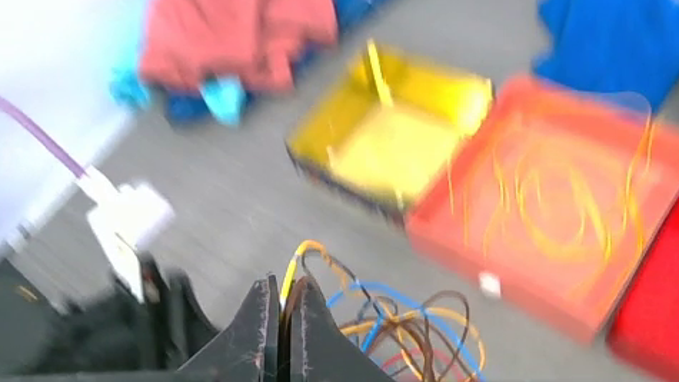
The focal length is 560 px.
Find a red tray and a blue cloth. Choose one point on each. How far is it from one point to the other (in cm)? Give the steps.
Red tray: pixel (528, 213), depth ≈ 55.2 cm
Blue cloth: pixel (622, 35), depth ≈ 56.9 cm
Offset across the image ≈ 21.2 cm
Depth offset = 56.9 − 55.2 = 1.7 cm
Straight-line distance = √(offset across the image² + depth offset²) = √(21.2² + 1.7²) = 21.3 cm
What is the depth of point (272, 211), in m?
0.643
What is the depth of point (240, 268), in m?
0.620
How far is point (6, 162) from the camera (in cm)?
75.6
